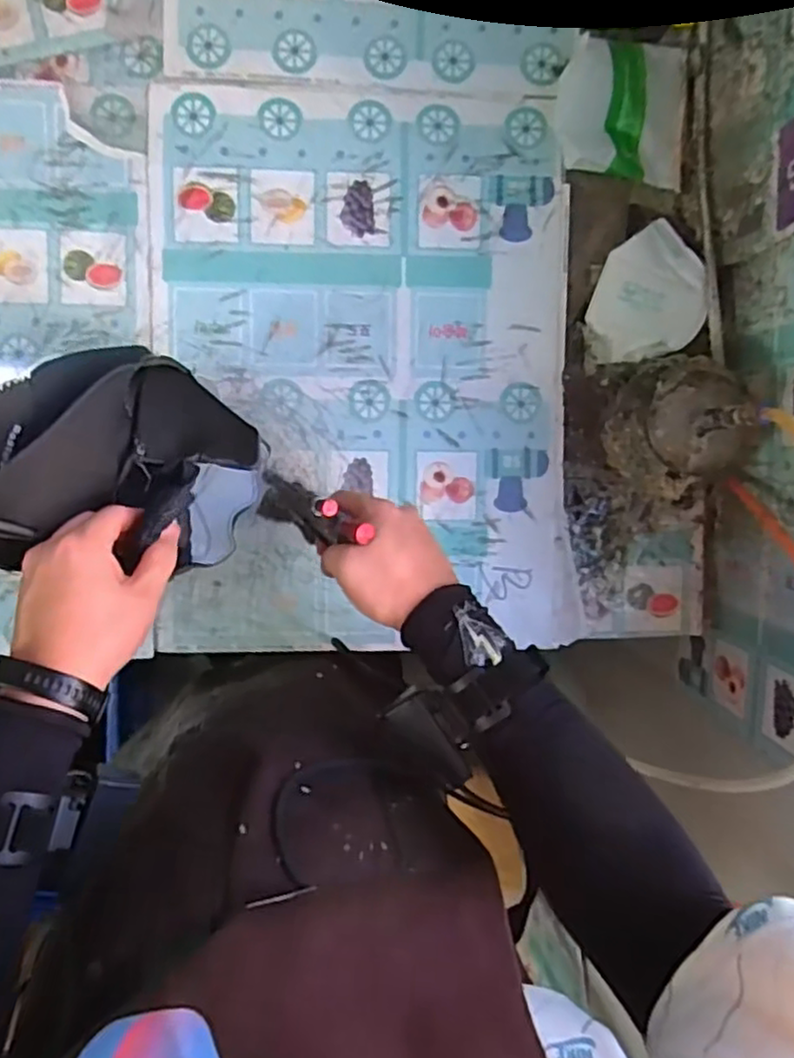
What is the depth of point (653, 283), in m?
0.646
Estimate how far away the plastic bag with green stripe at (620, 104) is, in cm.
64.2
